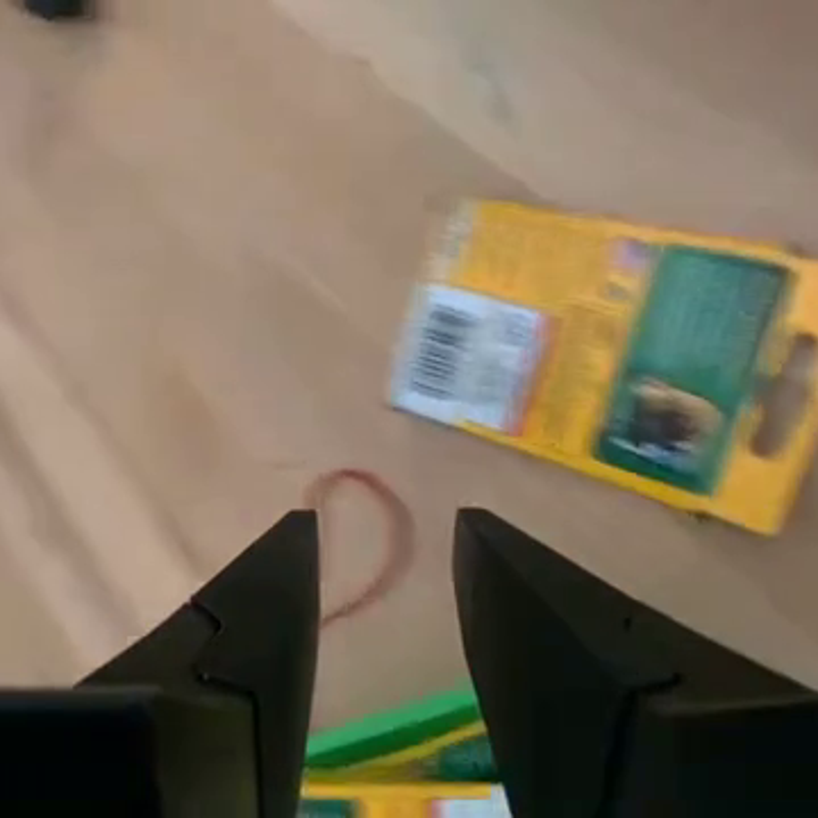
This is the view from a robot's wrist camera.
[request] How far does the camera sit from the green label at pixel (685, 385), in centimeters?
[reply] Approx. 19.5cm.
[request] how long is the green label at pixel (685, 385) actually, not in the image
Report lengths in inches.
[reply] Approx. 2.4in.
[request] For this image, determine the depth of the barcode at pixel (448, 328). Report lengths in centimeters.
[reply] Approx. 23.1cm.
